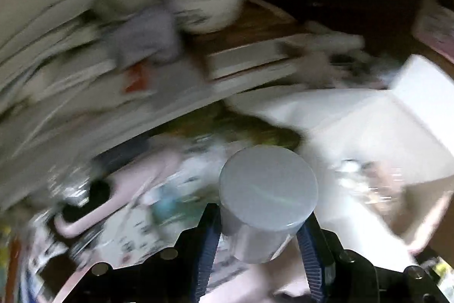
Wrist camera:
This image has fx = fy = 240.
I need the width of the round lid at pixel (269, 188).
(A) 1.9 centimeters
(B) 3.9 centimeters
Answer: (B) 3.9 centimeters
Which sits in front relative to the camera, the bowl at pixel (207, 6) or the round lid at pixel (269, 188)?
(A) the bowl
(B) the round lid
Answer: (B) the round lid
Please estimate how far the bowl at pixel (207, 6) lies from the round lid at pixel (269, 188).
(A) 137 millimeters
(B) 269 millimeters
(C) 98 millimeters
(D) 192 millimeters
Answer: (B) 269 millimeters
